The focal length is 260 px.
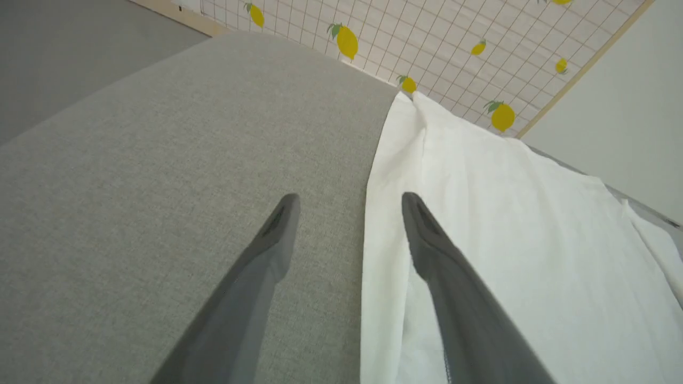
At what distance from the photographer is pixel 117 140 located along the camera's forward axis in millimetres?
229

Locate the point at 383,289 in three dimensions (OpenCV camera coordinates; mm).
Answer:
(35, 85, 211)

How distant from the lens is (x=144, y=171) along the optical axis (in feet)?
0.715

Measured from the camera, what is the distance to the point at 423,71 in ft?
2.907

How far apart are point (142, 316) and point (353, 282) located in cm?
14.4

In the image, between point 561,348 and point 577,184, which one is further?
point 577,184

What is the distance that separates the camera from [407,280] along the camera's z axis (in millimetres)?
215

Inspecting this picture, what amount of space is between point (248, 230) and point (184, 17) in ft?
3.948

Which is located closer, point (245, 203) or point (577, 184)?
point (245, 203)

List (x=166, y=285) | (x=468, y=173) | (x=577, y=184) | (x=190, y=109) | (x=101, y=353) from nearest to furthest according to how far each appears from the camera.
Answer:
(x=101, y=353)
(x=166, y=285)
(x=190, y=109)
(x=468, y=173)
(x=577, y=184)

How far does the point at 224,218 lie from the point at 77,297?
9.9cm

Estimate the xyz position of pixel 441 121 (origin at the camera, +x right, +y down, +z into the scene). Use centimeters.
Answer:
(15.5, -9.4, 40.1)

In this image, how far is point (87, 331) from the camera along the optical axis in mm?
145

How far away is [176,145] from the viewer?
243 mm

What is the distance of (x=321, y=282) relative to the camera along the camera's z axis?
20.4cm

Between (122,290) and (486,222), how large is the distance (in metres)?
0.325

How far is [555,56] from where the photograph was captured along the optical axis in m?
0.738

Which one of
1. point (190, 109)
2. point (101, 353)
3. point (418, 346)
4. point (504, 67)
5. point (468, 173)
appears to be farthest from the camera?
point (504, 67)

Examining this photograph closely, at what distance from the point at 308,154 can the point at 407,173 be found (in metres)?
0.112

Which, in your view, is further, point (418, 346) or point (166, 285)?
point (418, 346)

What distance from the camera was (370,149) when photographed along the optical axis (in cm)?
31.3

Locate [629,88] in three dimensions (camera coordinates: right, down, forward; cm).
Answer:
(101.0, -33.1, 85.6)
